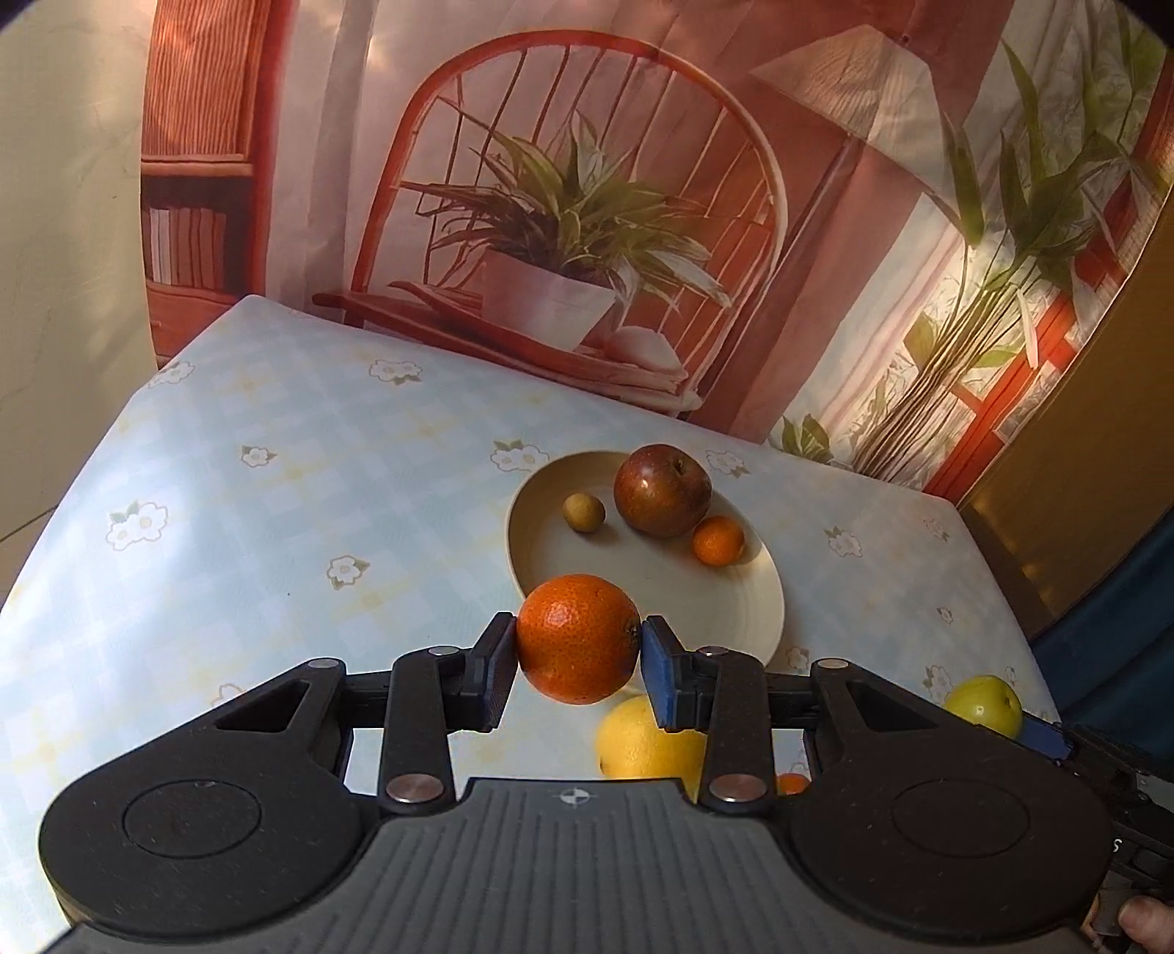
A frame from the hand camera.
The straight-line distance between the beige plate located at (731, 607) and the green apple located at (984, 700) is 19 centimetres.
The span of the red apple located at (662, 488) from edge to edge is 6 centimetres.
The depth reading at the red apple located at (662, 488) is 36 centimetres.
